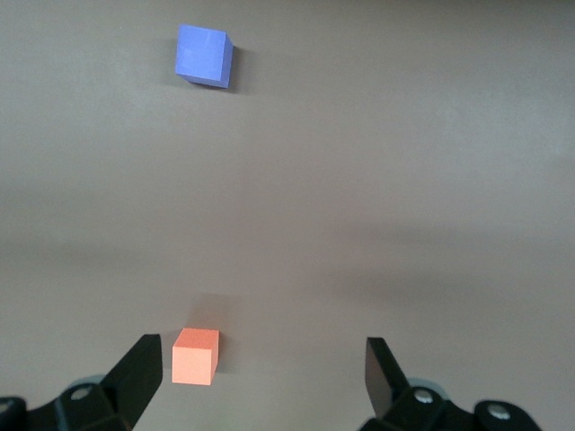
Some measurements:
fingertip distance (the blue block): 0.400 m
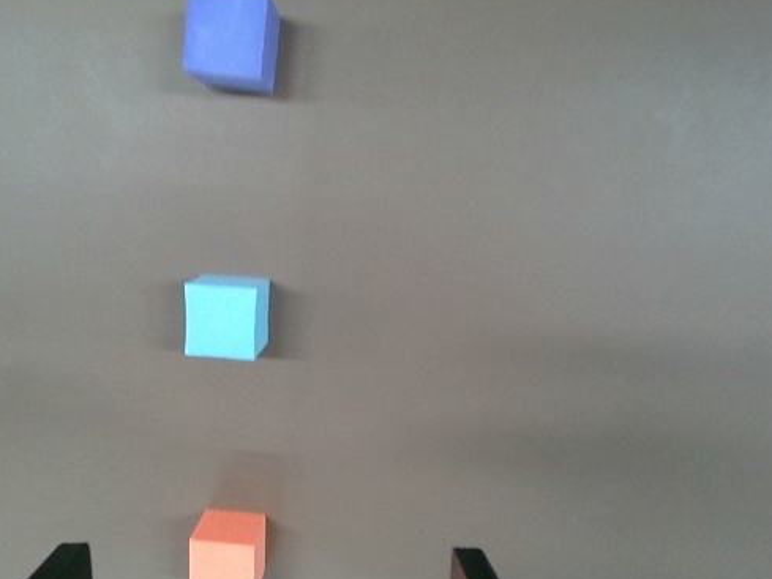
fingertip distance (the blue block at (231, 21)): 0.409 m
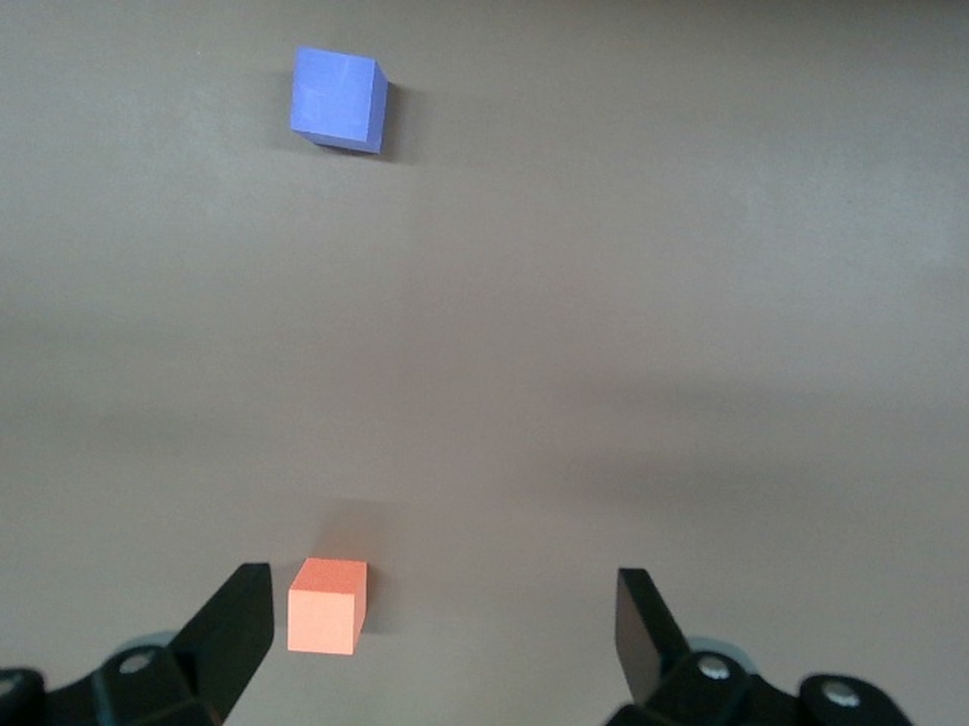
fingertip distance (the blue block): 0.400 m
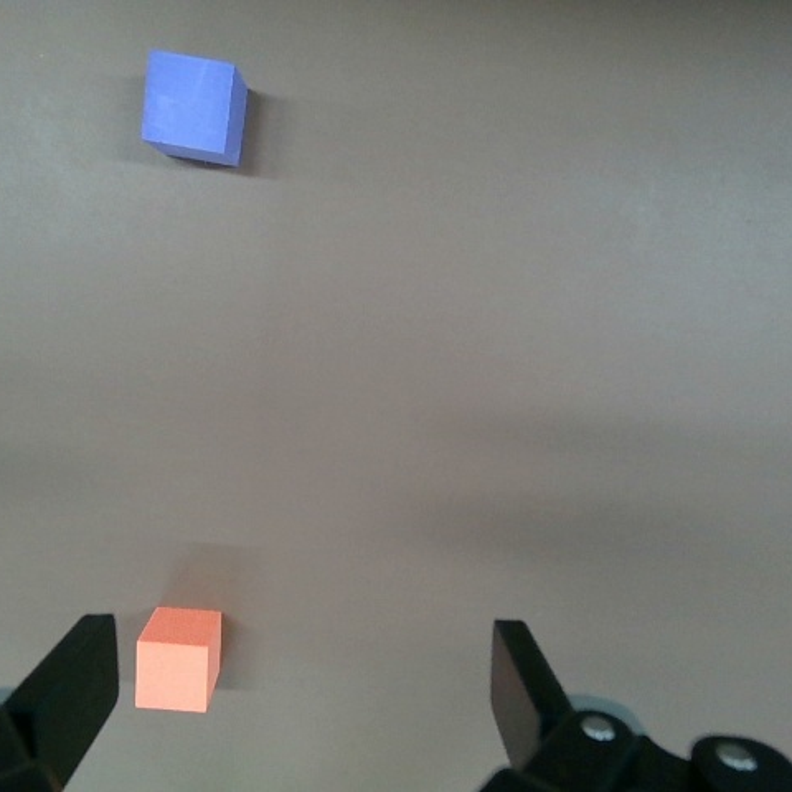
fingertip distance (the blue block): 0.400 m
